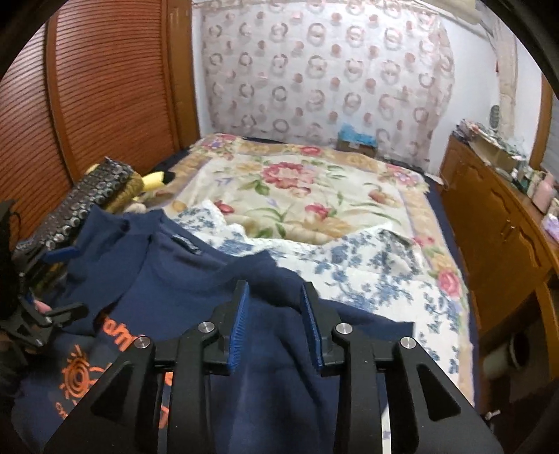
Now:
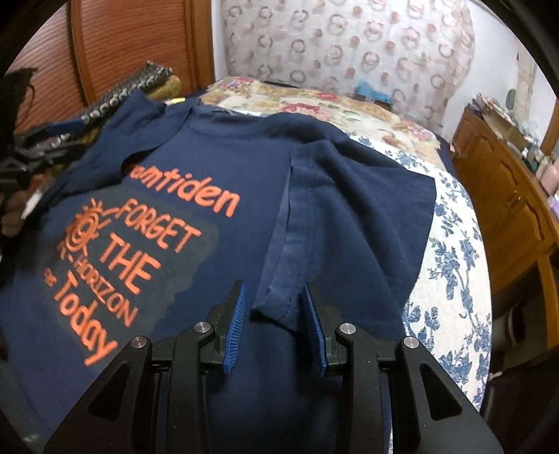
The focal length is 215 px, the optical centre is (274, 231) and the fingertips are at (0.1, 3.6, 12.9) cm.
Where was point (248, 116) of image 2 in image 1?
[209, 253]
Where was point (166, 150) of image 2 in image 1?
[131, 302]
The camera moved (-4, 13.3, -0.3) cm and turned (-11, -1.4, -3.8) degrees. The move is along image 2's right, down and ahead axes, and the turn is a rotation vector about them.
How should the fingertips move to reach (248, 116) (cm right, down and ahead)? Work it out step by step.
Match in image 1: (209, 253)
Lens distortion: too large to triangulate
Depth ≈ 25.8 cm
Right of the camera ≈ -3.4 cm
Down from the camera ≈ -15.5 cm
Offset = (right, down, depth) - fingertips = (-3.4, -15.5, 25.8) - (0.1, 3.6, 12.9) = (-3.5, -19.1, 12.9) cm
Between the fingers? no
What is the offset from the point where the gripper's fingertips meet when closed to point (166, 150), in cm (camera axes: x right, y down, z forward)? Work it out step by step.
Match in image 1: (131, 302)
Lens distortion: too large to triangulate
Depth ≈ 23.1 cm
Right of the camera ≈ -13.5 cm
Down from the camera ≈ -10.1 cm
Offset = (right, down, depth) - fingertips = (-13.5, -10.1, 23.1) - (0.1, 3.6, 12.9) = (-13.6, -13.7, 10.2) cm
Between the fingers? no
